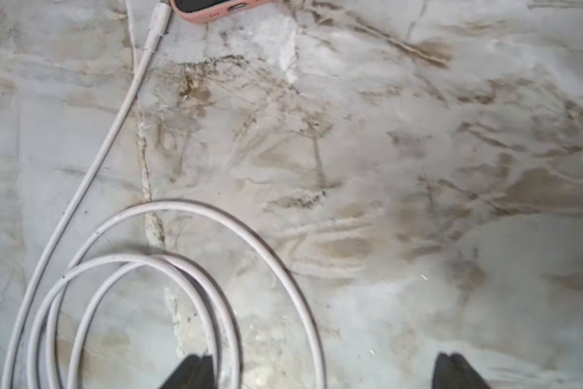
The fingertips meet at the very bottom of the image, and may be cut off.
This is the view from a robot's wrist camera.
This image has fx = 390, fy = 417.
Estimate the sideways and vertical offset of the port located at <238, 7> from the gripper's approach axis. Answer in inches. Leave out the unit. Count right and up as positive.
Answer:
(-2.0, 2.2)
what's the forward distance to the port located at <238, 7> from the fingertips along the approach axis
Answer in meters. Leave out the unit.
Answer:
0.161
